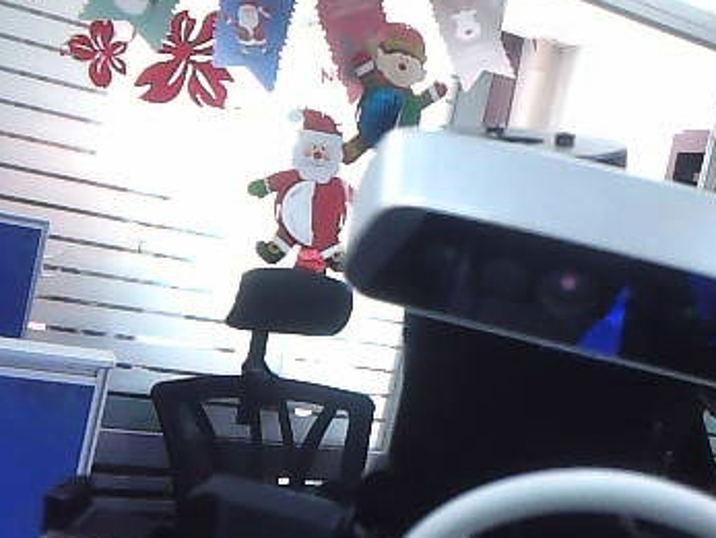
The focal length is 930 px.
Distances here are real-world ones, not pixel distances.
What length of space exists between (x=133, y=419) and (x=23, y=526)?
1.286 metres

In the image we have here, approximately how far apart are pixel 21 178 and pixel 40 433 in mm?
1266

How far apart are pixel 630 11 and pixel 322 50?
778mm

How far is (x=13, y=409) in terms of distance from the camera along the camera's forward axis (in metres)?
0.685

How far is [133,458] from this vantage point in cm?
195.0

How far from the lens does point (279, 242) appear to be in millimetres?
2017

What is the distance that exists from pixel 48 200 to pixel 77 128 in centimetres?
14.8

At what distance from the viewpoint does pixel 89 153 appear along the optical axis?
6.198ft

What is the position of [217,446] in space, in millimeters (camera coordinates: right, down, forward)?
(-274, 352, 1909)

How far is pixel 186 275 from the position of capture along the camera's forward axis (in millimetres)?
1966

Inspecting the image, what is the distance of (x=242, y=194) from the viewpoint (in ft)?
6.516

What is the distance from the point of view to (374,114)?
6.736ft

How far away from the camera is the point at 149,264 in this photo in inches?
76.36

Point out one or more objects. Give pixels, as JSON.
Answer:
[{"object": "cable", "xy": [626, 506]}]

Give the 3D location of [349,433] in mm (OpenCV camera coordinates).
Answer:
(-17, 355, 2029)
